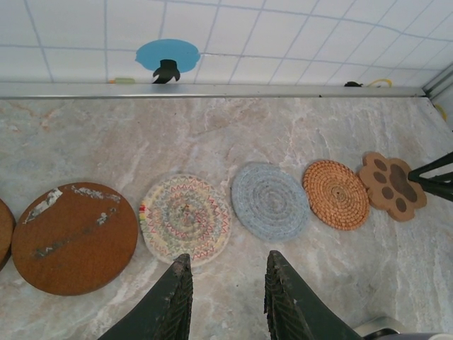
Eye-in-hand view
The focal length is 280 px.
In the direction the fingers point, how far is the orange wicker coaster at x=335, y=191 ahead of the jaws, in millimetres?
268 mm
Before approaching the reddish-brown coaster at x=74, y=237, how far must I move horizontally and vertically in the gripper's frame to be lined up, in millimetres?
146 mm to the left, 104 mm down
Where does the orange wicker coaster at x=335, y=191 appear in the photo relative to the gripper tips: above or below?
above
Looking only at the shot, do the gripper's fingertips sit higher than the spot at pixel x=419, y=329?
yes
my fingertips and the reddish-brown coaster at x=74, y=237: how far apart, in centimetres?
22.4 cm
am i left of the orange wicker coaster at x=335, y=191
yes
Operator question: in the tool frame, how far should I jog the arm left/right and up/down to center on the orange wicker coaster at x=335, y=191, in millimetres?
155 mm to the right, 134 mm down
